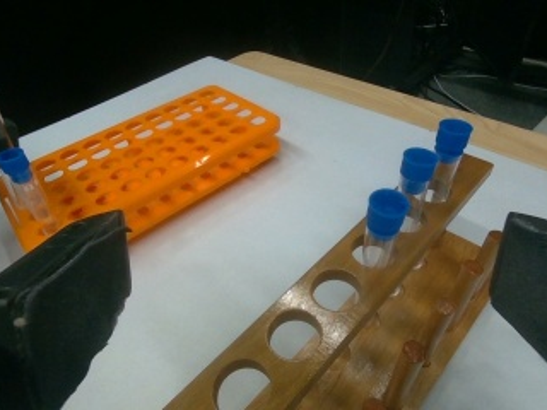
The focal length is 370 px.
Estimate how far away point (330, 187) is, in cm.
35.5
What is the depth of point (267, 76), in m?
0.599
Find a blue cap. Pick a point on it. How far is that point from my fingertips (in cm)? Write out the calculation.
Where the fingertips would meet: at (300, 226), depth ≈ 11.2 cm
Blue cap: at (388, 205), depth ≈ 15.5 cm
Ahead = object depth − fingertip depth = 15.5 − 11.2 = 4.3 cm
Right of the fingertips ≈ 4.0 cm
Down from the fingertips ≈ -0.6 cm
Total distance = √(ahead² + right² + down²) = √(4.3² + 4.0² + (-0.6)²) = 5.9 cm
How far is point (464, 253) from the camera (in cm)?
26.5
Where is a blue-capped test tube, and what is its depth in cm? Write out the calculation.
Location: (453, 128)
Edge pixels: (431, 201), (458, 120)
Apparent size = √((458 − 431)² + (201 − 120)²) = 85 px
Physical size ≈ 4.6 cm
Distance = focal length × physical size / apparent size = 370 × 4.6 / 85 = 20.0 cm
